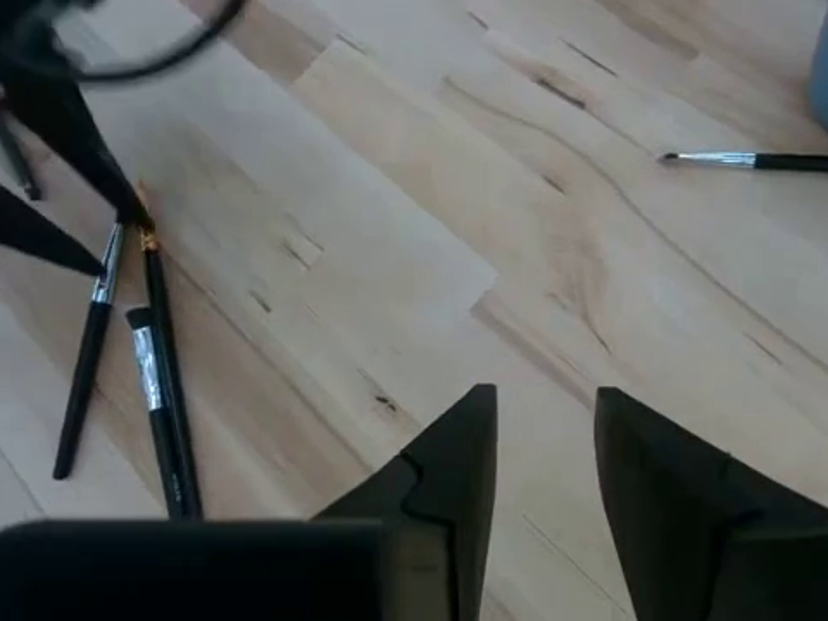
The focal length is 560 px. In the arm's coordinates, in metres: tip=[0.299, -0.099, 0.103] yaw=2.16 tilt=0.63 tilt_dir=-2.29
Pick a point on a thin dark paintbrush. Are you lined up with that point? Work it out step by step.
Thin dark paintbrush: at (100, 307)
Going straight down, the gripper lands at: (576, 429)
Offset right in the image ≈ -0.224 m
Offset up in the image ≈ 0.059 m
Image right, in the arm's axes = (cos(yaw), sin(yaw)) = (cos(2.16), sin(2.16)) = (-0.556, 0.831)
Image up, in the arm's axes = (-sin(yaw), cos(yaw)) = (-0.831, -0.556)
Move = offset right × image right + offset up × image up = -0.224 × (-0.556, 0.831) + 0.059 × (-0.831, -0.556) = (0.076, -0.219) m
Goal = tip + move = (0.299, -0.099) + (0.076, -0.219) = (0.375, -0.318) m
Length of the move = √(0.076² + (-0.219)²) = 0.232 m
Lined up (within 0.02 m)? 0.232 ≥ 0.02, so no
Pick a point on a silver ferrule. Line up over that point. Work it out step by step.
Silver ferrule: at (142, 335)
Going straight down, the gripper lands at: (576, 429)
Offset right in the image ≈ -0.199 m
Offset up in the image ≈ 0.044 m
Image right, in the arm's axes = (cos(yaw), sin(yaw)) = (cos(2.16), sin(2.16)) = (-0.556, 0.831)
Image up, in the arm's axes = (-sin(yaw), cos(yaw)) = (-0.831, -0.556)
Move = offset right × image right + offset up × image up = -0.199 × (-0.556, 0.831) + 0.044 × (-0.831, -0.556) = (0.074, -0.190) m
Goal = tip + move = (0.299, -0.099) + (0.074, -0.190) = (0.373, -0.289) m
Length of the move = √(0.074² + (-0.190)²) = 0.204 m
Lined up before the move (within 0.02 m)? 0.204 ≥ 0.02, so no
